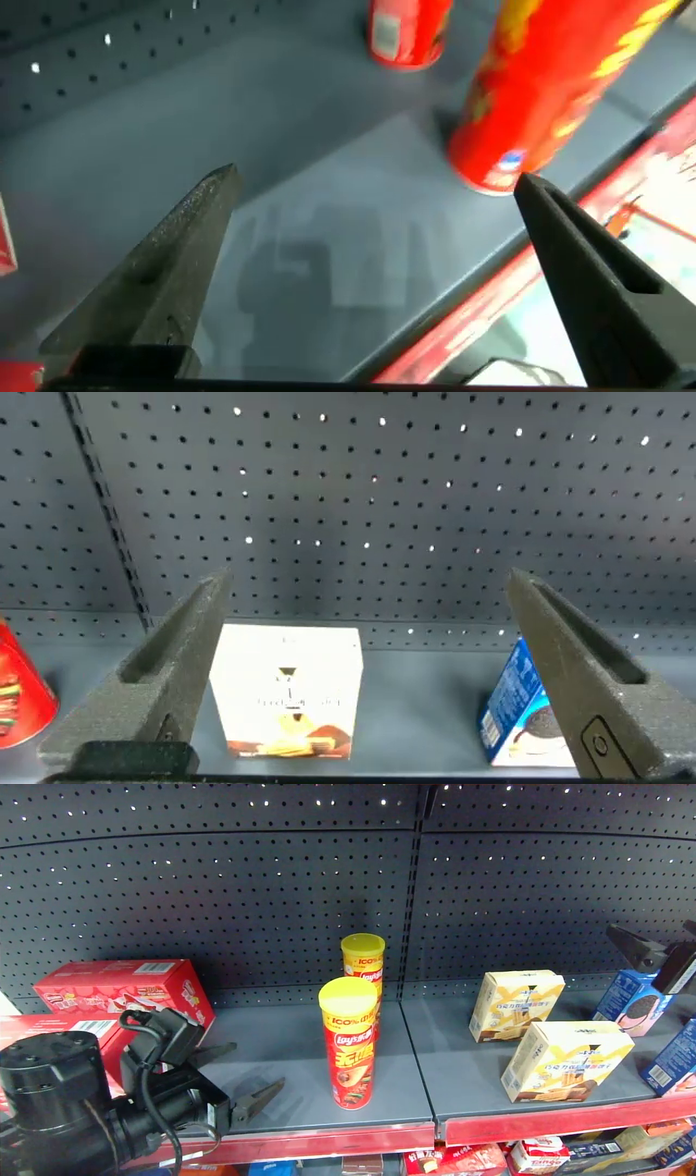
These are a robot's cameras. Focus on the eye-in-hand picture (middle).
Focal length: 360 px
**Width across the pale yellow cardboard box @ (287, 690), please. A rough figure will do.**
Probably around 12cm.

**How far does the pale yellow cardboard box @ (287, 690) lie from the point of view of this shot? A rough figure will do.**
29cm or so.

